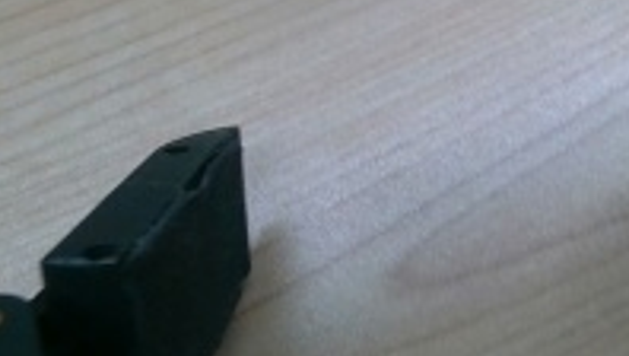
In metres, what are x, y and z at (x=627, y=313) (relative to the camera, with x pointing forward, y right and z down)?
(0.097, 0.046, 0.020)

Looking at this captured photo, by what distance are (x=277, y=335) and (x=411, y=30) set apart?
0.191ft

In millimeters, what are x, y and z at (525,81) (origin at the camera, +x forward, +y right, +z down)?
(116, 37, -17)

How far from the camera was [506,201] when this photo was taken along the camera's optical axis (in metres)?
0.11

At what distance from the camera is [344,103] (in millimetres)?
119

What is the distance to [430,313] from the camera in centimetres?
10.1

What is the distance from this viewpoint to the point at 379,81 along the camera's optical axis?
4.72 inches

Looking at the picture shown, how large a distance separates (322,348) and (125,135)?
50mm

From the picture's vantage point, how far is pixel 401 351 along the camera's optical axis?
3.91 inches

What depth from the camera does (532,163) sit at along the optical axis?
0.11 metres

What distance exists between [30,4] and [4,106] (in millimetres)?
22

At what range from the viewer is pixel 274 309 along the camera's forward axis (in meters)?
0.10

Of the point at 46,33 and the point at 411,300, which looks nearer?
the point at 411,300

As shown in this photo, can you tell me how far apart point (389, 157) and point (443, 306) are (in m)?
0.03

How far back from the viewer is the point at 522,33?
0.394ft

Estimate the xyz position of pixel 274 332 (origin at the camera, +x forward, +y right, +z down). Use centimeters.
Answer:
(10.3, -0.5, 2.2)

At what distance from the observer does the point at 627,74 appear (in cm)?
11.4

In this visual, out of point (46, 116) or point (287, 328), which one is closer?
point (287, 328)

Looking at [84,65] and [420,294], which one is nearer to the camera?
[420,294]

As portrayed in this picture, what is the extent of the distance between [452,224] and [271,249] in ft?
0.09
